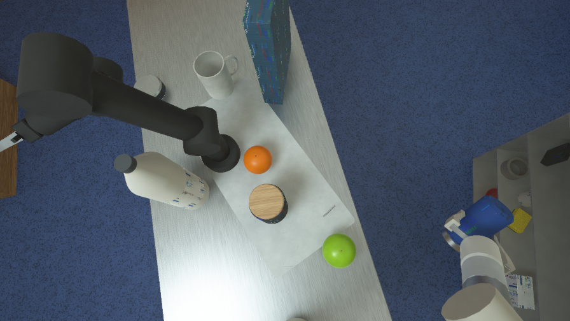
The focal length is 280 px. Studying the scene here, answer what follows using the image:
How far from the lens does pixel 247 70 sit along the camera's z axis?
85.5 cm

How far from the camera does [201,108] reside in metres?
0.595

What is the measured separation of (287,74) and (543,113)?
1655mm

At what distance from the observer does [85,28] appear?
6.487 feet

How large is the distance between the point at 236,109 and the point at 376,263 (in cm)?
110.5

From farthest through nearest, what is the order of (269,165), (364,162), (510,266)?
(364,162), (269,165), (510,266)

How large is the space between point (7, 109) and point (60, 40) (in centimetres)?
200.7

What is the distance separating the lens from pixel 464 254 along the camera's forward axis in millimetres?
476

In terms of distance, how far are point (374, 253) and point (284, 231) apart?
3.029 ft

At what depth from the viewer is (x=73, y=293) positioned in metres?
1.493

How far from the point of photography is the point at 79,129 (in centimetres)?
176.1

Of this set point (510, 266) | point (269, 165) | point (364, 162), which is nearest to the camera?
point (510, 266)

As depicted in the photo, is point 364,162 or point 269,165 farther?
point 364,162

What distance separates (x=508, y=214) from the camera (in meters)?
0.534

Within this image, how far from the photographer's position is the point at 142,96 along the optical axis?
0.462m

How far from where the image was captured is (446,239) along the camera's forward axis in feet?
1.957

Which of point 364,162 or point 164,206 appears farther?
point 364,162

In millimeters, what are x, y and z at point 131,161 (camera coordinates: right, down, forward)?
(-252, 2, 461)

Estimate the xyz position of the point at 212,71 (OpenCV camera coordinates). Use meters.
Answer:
(-0.213, -0.260, 0.823)

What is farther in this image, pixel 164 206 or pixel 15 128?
pixel 164 206

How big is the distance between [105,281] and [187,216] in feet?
3.760

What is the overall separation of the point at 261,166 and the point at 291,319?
36.4 cm

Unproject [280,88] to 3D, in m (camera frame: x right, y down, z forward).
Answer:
(-0.011, -0.190, 0.739)
